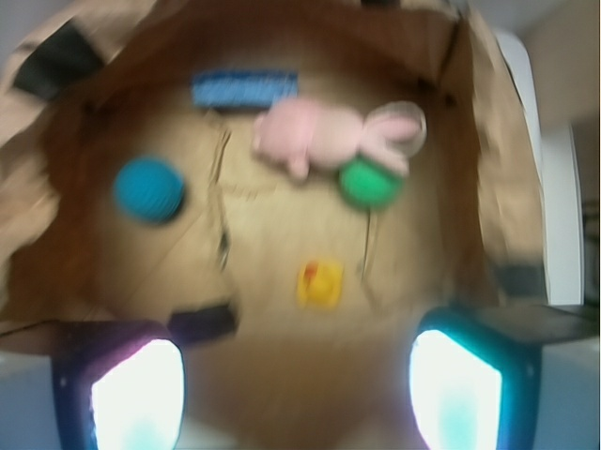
[request] In terms of depth, which comes first from the camera: the surface at (163,142) or the surface at (541,289)?
[reply] Out of the surface at (163,142) and the surface at (541,289), closest to the camera is the surface at (541,289).
[request] The surface at (538,269) vs the surface at (283,59), which is nearer the lens?
[reply] Between the surface at (538,269) and the surface at (283,59), the lens is nearest to the surface at (538,269).
[request] So how far away from us is the surface at (252,234) in this picture (inches)?
[reply] The camera sees the surface at (252,234) at a depth of 8.7 inches.
[request] So how far away from us is the surface at (443,68) in this picture (inches)?
[reply] As far as I can tell, the surface at (443,68) is 6.4 inches from the camera.
[request] Depth to the surface at (45,215), please. Report lengths in inches.
[reply] In camera coordinates, the surface at (45,215) has a depth of 4.7 inches.
[request] How far apart are the surface at (163,142) and the surface at (252,234) in real space, point to point (inches)?
[reply] The surface at (163,142) and the surface at (252,234) sit about 3.6 inches from each other.
